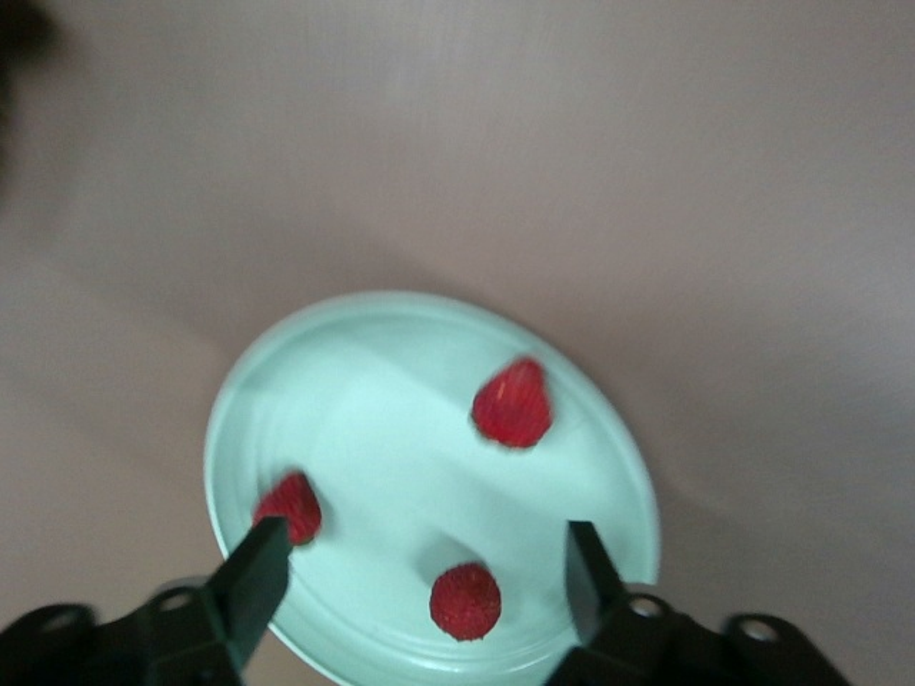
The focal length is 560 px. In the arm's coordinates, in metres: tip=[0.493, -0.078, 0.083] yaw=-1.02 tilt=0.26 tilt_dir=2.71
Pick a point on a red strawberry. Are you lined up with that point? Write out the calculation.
Red strawberry: pixel (465, 603)
Spot straight below the gripper: (479, 447)
Gap right in the image: about -0.003 m
Gap up in the image: about -0.066 m
Image right, in the arm's axes = (cos(yaw), sin(yaw)) = (cos(-1.02), sin(-1.02)) = (0.523, -0.852)
Image up, in the arm's axes = (-sin(yaw), cos(yaw)) = (0.852, 0.523)
Move = gap right * image right + gap up * image up = -0.003 * (0.523, -0.852) + (-0.066) * (0.852, 0.523) = (-0.058, -0.032) m
Goal = tip + move = (0.493, -0.078) + (-0.058, -0.032) = (0.435, -0.110) m
Distance to move = sqrt((-0.058)^2 + (-0.032)^2) = 0.066 m
Lined up (within 0.02 m)? 0.066 >= 0.02, so no
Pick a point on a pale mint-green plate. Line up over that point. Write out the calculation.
Pale mint-green plate: pixel (353, 393)
Spot straight below the gripper: (479, 447)
Gap right in the image: about -0.058 m
Gap up in the image: about 0.023 m
Image right, in the arm's axes = (cos(yaw), sin(yaw)) = (cos(-1.02), sin(-1.02)) = (0.523, -0.852)
Image up, in the arm's axes = (-sin(yaw), cos(yaw)) = (0.852, 0.523)
Move = gap right * image right + gap up * image up = -0.058 * (0.523, -0.852) + 0.023 * (0.852, 0.523) = (-0.011, 0.061) m
Goal = tip + move = (0.493, -0.078) + (-0.011, 0.061) = (0.482, -0.017) m
Distance to move = sqrt((-0.011)^2 + 0.061^2) = 0.062 m
Lined up before moving (within 0.02 m)? 0.062 >= 0.02, so no
